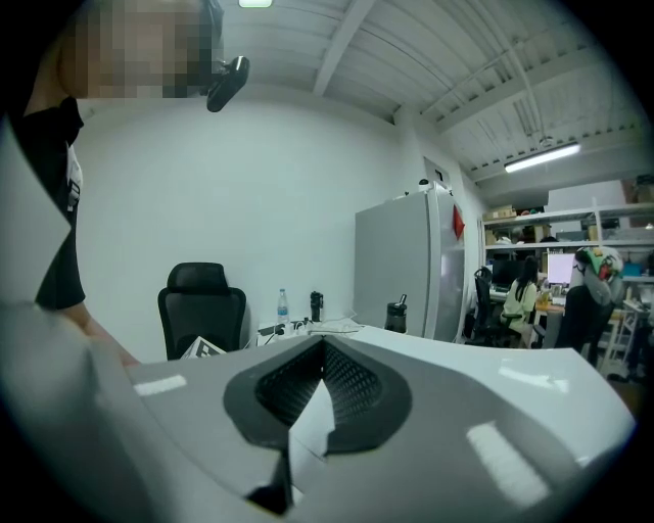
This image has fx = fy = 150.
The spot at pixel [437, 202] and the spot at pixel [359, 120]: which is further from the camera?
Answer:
spot at pixel [359, 120]
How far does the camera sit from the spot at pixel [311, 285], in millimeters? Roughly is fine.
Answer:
1020
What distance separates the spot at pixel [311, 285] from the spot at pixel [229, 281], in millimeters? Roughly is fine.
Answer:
520
